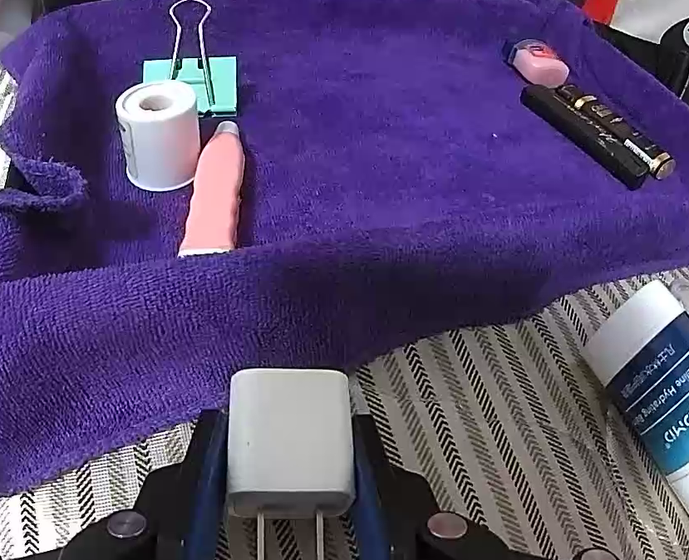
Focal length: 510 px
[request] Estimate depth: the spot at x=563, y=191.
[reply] 20.8 centimetres
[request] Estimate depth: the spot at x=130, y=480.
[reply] 11.0 centimetres
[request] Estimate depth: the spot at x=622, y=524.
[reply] 11.7 centimetres
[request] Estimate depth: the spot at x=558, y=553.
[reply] 11.1 centimetres
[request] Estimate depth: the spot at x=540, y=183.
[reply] 20.8 centimetres
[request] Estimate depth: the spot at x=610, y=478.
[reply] 12.7 centimetres
